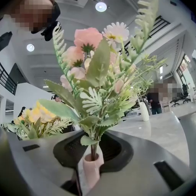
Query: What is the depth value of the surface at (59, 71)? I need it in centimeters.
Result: 395.2 cm
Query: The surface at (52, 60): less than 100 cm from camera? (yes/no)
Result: No
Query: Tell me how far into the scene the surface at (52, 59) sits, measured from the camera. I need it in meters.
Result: 2.976 m
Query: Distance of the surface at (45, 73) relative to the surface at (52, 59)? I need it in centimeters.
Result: 142.8 cm
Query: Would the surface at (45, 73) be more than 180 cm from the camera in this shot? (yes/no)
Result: Yes
